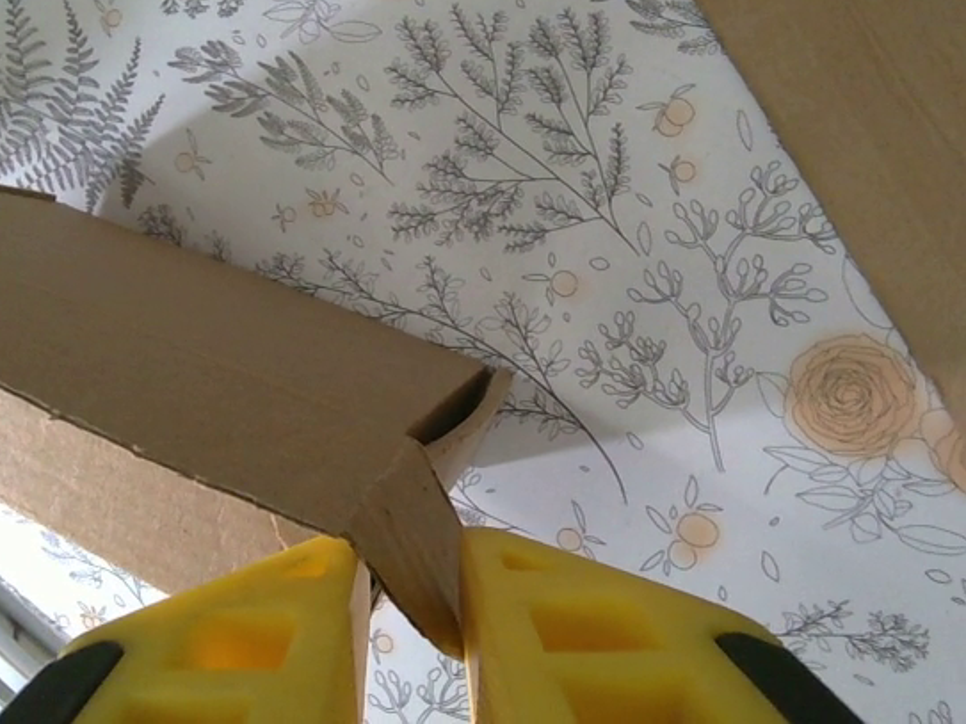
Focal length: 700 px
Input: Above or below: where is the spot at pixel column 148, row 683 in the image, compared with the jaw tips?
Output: In the image, the spot at pixel column 148, row 683 is below the jaw tips.
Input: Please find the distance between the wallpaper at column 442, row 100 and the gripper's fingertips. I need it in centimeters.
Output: My estimate: 19.7 cm.
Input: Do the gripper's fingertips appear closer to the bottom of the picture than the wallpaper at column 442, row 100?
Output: Yes.
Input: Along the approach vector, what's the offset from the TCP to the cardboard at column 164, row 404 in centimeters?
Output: 2.0 cm in the pointing direction.
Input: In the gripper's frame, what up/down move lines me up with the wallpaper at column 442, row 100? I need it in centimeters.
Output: It's 2.9 cm up.
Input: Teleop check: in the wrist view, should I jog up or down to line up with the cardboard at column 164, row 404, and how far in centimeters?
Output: The cardboard at column 164, row 404 is 1.2 cm up.
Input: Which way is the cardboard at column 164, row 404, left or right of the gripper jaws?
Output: Left, no doubt.
